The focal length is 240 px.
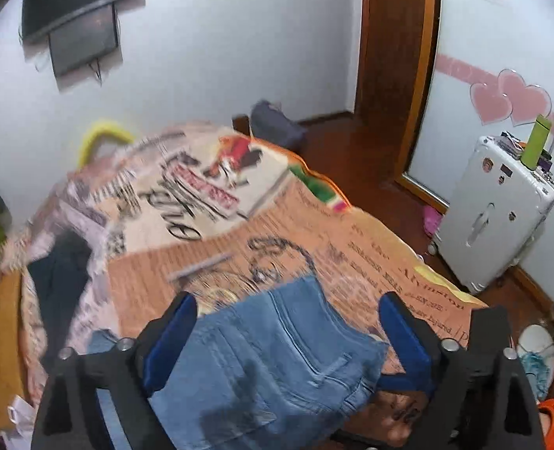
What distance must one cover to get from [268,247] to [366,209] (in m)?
0.975

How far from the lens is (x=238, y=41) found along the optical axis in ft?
4.040

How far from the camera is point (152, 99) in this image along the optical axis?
1170 mm

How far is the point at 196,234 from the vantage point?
431 millimetres

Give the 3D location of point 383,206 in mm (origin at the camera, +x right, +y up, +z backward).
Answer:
(596, 107, -1256)

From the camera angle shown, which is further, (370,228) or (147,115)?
(147,115)

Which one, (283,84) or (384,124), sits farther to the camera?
(384,124)

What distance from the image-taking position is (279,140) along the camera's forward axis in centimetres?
150.9

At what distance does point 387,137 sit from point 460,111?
1063 millimetres

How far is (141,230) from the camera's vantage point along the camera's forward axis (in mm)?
393

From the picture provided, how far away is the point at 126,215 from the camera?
52.7 centimetres

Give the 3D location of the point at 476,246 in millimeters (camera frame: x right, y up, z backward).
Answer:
(780, -83, -702)

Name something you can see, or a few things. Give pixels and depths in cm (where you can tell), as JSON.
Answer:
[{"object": "dark garment", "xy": [58, 285]}, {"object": "brown door", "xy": [396, 54], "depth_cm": 137.7}, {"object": "blue denim pants", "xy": [270, 359]}, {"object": "white suitcase", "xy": [494, 219], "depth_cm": 60.3}]

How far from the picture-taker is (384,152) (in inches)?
66.89

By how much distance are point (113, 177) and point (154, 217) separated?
0.997 ft

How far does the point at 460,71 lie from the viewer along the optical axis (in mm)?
713

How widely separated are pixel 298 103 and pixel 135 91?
1.293 m

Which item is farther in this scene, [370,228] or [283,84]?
[283,84]
